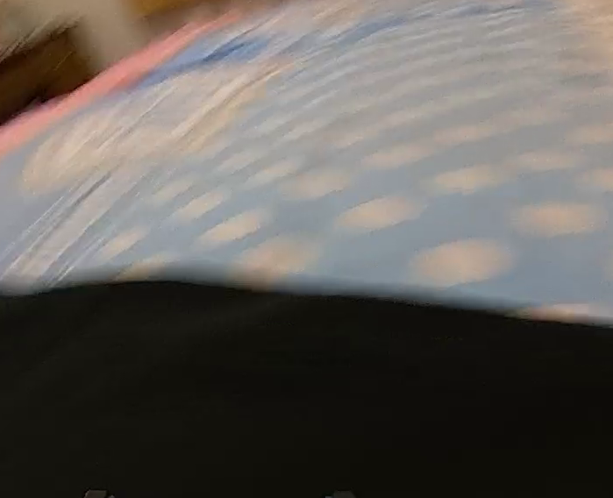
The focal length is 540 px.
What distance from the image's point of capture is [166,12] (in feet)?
7.89

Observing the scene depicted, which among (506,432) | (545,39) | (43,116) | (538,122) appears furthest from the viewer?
(43,116)

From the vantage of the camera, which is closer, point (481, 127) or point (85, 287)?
point (85, 287)

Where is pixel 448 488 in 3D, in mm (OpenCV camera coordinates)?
(41, 63, 134)

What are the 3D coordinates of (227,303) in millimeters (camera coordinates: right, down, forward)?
(-35, 24, 234)

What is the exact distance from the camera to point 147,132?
1.860 feet

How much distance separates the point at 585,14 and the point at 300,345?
65.7 centimetres

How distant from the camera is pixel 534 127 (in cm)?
32.5

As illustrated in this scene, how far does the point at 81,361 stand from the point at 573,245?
22.5 centimetres

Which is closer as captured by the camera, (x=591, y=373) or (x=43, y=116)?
(x=591, y=373)

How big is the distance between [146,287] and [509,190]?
0.19 metres

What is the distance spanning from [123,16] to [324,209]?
2621mm

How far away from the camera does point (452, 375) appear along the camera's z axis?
16.8 cm

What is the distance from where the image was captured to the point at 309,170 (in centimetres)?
34.4

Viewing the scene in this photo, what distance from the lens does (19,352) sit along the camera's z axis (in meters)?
0.24

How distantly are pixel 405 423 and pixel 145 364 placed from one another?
11.1 centimetres

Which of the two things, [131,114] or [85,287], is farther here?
[131,114]

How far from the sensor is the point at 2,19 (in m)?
2.37

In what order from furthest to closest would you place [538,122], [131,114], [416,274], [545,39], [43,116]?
1. [43,116]
2. [131,114]
3. [545,39]
4. [538,122]
5. [416,274]

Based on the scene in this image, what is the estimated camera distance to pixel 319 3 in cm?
116.5

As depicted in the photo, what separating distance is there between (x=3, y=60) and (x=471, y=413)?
2.52 metres

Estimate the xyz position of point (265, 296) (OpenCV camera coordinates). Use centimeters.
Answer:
(-1.8, 2.1, 23.2)

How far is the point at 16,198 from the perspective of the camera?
54.0cm
